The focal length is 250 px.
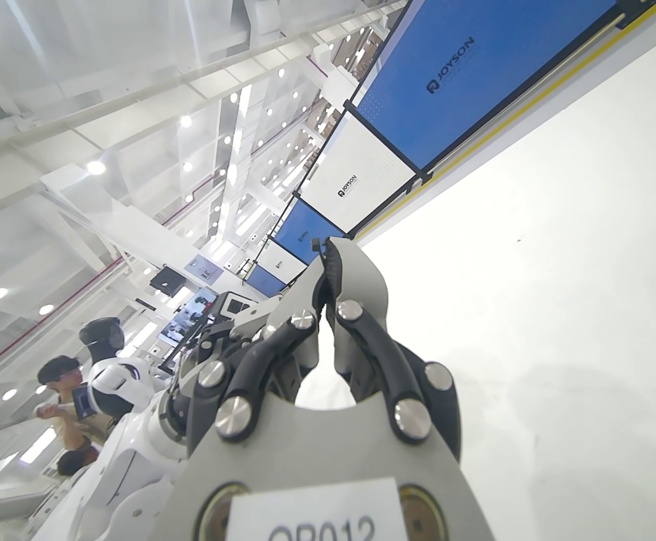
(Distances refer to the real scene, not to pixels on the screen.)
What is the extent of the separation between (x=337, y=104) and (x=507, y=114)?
7.308 metres

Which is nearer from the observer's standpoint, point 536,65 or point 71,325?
point 536,65

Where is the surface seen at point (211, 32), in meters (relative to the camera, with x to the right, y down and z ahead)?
(-2.853, -5.883, 5.405)

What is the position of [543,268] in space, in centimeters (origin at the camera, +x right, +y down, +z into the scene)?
(19.1, -0.3, 20.0)

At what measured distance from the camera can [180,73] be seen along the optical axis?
5490 millimetres

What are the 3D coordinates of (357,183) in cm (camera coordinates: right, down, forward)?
(37.9, -104.9, 271.1)

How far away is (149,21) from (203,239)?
4897 mm

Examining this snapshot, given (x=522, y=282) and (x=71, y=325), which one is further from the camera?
(x=71, y=325)

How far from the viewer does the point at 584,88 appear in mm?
1180

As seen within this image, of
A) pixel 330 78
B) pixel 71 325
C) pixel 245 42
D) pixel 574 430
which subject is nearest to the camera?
pixel 574 430

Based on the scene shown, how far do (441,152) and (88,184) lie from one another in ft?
19.149

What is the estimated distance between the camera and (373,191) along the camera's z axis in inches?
106.39

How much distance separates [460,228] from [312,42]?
31.804ft

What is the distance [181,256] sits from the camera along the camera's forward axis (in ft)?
17.784

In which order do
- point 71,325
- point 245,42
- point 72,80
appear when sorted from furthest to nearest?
1. point 245,42
2. point 71,325
3. point 72,80

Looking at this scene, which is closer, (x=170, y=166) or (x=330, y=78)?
(x=170, y=166)

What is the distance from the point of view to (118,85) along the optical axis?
4.806m

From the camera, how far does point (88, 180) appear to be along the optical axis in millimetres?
4125

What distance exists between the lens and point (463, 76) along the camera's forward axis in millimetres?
1656

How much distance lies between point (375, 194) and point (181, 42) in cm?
639.5

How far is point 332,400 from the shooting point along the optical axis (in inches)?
13.67

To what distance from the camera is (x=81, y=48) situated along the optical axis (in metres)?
4.034

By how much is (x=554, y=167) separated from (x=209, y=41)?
8341mm
